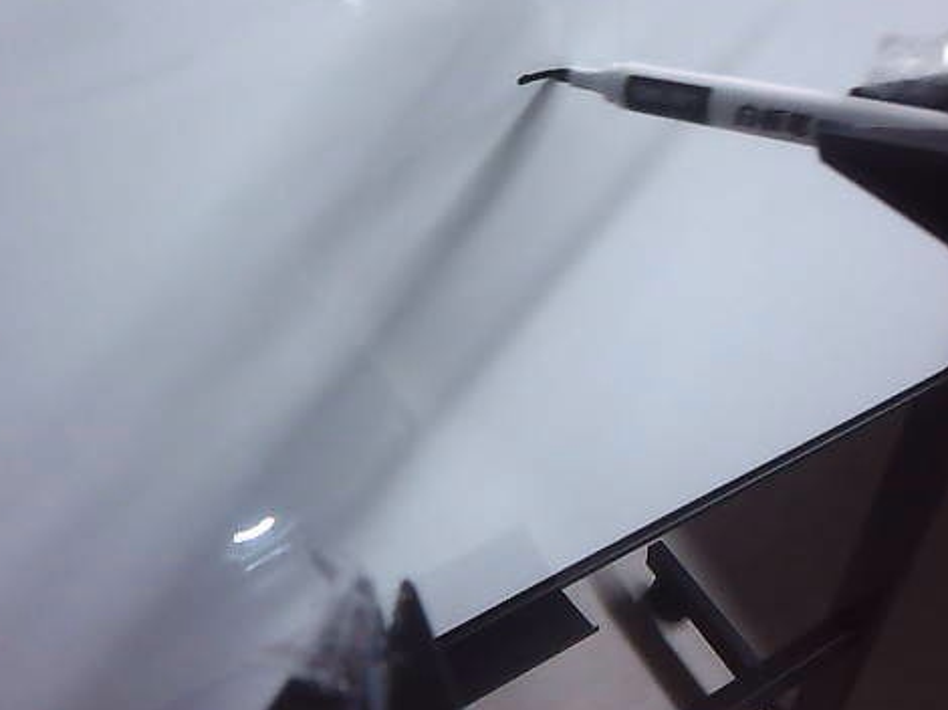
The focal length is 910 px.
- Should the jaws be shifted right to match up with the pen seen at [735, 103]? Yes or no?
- yes
